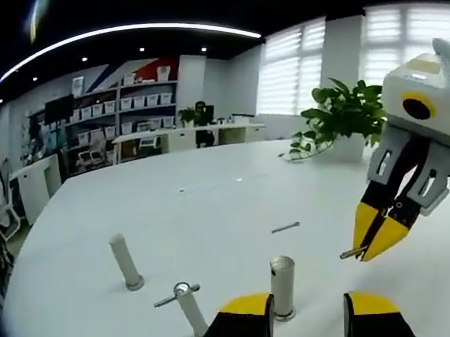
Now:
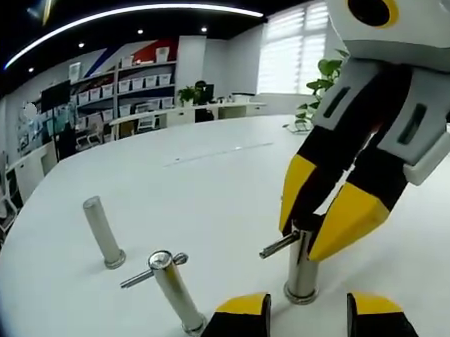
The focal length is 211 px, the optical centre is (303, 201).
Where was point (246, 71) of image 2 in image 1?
[245, 92]
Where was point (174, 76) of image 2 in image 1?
[175, 95]
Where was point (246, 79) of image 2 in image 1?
[245, 100]
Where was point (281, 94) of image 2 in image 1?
[280, 115]
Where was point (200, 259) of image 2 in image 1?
[207, 285]
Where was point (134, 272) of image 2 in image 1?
[157, 295]
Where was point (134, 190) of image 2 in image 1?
[145, 221]
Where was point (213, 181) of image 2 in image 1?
[215, 215]
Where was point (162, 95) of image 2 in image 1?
[163, 114]
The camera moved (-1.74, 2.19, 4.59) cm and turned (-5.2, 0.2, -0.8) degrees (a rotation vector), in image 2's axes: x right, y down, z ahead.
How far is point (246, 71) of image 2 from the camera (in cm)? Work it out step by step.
In image 1: (245, 92)
Lens distortion: too large to triangulate
Depth: about 400.2 cm
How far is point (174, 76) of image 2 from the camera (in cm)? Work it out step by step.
In image 1: (175, 95)
Lens distortion: too large to triangulate
Depth: about 362.4 cm
